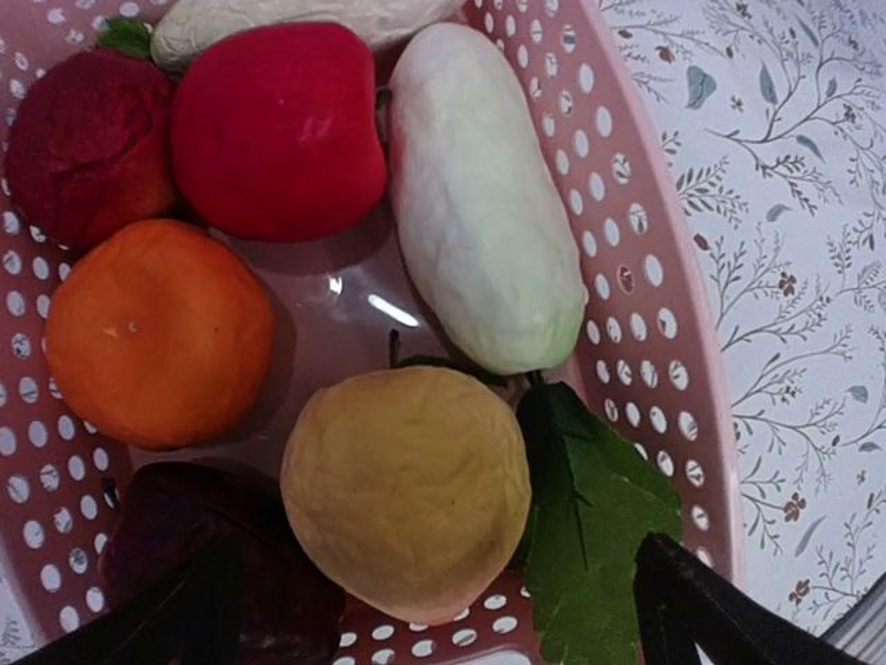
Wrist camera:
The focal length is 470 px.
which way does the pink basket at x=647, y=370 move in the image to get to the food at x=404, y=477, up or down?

down

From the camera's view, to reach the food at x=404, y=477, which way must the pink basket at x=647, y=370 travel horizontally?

left

